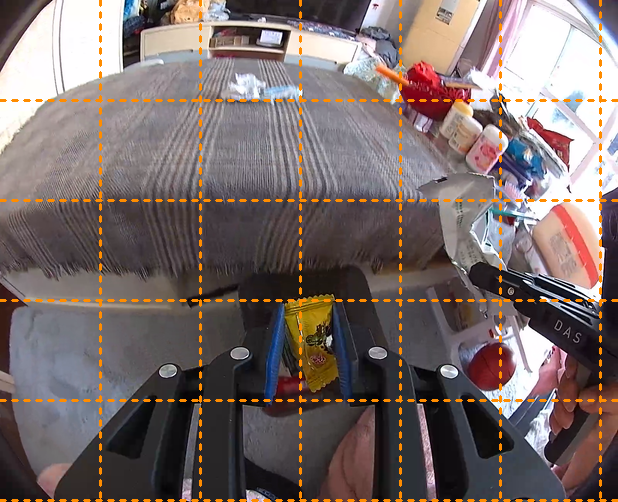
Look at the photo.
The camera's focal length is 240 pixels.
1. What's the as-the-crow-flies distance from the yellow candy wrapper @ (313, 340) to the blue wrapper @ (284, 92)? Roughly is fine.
34 cm
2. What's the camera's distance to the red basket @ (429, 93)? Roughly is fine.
43 cm
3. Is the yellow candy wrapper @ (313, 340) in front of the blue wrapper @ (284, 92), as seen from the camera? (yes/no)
yes
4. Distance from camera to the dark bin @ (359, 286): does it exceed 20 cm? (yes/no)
yes
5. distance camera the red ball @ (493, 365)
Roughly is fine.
45 cm
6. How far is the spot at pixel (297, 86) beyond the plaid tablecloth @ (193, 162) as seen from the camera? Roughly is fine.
18 cm
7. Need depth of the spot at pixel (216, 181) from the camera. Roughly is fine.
19 cm
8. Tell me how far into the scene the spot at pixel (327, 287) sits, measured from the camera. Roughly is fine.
34 cm
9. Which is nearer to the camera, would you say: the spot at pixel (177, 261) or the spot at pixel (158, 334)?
the spot at pixel (177, 261)
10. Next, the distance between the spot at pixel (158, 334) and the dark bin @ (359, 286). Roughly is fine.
42 cm
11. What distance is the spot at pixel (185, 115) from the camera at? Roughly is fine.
24 cm
